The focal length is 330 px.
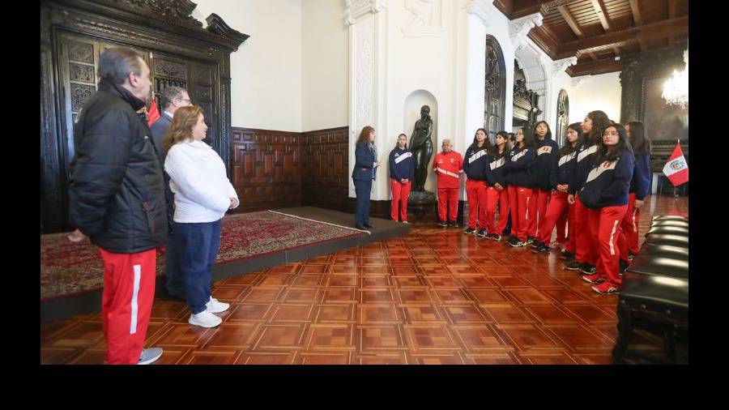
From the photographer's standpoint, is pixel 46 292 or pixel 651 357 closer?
pixel 651 357

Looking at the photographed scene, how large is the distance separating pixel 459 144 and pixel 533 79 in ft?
20.3

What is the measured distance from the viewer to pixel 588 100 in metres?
12.7

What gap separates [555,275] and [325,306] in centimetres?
233

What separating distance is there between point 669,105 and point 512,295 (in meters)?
12.4

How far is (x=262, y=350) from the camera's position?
6.31 ft

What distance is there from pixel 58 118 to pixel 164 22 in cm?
214

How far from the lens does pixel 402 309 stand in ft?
8.20

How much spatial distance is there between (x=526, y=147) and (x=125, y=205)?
439 centimetres

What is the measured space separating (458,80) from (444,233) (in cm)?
274

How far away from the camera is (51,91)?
451 centimetres

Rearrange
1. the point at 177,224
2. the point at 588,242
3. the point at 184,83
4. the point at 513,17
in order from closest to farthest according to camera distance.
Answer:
the point at 177,224 < the point at 588,242 < the point at 184,83 < the point at 513,17

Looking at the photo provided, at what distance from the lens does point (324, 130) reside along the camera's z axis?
716 centimetres

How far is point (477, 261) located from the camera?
3.73 m

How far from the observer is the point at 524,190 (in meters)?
4.38

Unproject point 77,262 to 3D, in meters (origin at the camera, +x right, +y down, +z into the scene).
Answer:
(-2.62, 0.52, 3.02)

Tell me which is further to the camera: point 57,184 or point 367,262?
point 57,184

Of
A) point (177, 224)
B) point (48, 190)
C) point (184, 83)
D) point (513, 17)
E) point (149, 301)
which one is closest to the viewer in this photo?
point (149, 301)

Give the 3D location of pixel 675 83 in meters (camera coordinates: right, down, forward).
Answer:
(9.34, -3.66, 9.95)

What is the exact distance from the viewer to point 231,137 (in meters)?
6.38

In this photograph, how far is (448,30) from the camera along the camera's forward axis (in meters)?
5.81

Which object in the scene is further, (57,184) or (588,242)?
(57,184)

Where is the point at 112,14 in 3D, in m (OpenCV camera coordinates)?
(-3.68, -2.77, 4.83)
